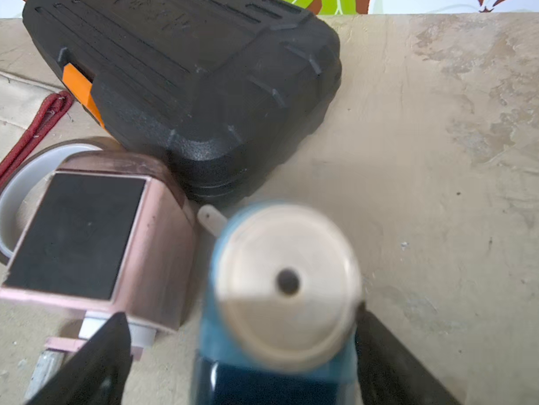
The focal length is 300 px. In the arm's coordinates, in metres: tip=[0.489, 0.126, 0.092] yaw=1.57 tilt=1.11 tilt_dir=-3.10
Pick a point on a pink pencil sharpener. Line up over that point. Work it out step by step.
Pink pencil sharpener: at (93, 236)
Going straight down, the gripper lands at: (242, 329)
Offset right in the picture ≈ -0.056 m
Offset up in the picture ≈ 0.029 m
Picture right, in the arm's axes = (cos(yaw), sin(yaw)) = (cos(1.57), sin(1.57)) = (0.001, 1.000)
Picture up, in the arm's axes = (-sin(yaw), cos(yaw)) = (-1.000, 0.001)
Move = offset right × picture right + offset up × picture up = -0.056 × (0.001, 1.000) + 0.029 × (-1.000, 0.001) = (-0.029, -0.056) m
Goal = tip + move = (0.489, 0.126) + (-0.029, -0.056) = (0.460, 0.070) m
Distance to move = √((-0.029)² + (-0.056)²) = 0.063 m
Lined up before the move (within 0.02 m)? 0.063 ≥ 0.02, so no
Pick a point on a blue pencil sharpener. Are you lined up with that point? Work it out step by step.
Blue pencil sharpener: at (276, 286)
Going straight down, the gripper lands at: (242, 329)
Offset right in the picture ≈ 0.012 m
Offset up in the picture ≈ 0.010 m
Picture right, in the arm's axes = (cos(yaw), sin(yaw)) = (cos(1.57), sin(1.57)) = (0.001, 1.000)
Picture up, in the arm's axes = (-sin(yaw), cos(yaw)) = (-1.000, 0.001)
Move = offset right × picture right + offset up × picture up = 0.012 × (0.001, 1.000) + 0.010 × (-1.000, 0.001) = (-0.010, 0.012) m
Goal = tip + move = (0.489, 0.126) + (-0.010, 0.012) = (0.479, 0.138) m
Distance to move = √((-0.010)² + 0.012²) = 0.016 m
Lined up (within 0.02 m)? 0.016 < 0.02, so yes
